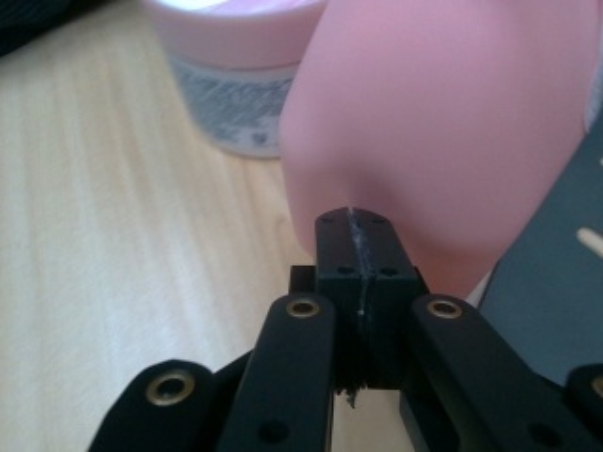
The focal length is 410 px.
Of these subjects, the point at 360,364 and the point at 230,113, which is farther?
the point at 230,113

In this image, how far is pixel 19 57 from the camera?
0.241m

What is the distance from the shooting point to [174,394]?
0.060 meters

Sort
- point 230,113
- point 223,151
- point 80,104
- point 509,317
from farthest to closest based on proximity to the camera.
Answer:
point 80,104, point 223,151, point 230,113, point 509,317

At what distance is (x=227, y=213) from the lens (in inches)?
6.88

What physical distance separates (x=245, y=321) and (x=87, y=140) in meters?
0.126

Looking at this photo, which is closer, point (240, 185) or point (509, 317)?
point (509, 317)

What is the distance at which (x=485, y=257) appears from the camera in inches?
4.49

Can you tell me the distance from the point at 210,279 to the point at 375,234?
8.5cm

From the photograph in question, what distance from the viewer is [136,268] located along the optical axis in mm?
164

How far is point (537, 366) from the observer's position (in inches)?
5.22

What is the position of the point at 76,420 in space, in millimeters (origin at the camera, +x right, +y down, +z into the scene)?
(-75, 65, 137)

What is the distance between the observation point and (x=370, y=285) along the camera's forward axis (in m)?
0.080

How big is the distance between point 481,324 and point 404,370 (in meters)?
0.019

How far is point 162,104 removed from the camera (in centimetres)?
21.1

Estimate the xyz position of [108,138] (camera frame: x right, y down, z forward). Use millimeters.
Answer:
(-95, -43, 202)

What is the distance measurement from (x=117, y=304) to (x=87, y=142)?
9.1 centimetres

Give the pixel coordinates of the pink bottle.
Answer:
(447, 113)
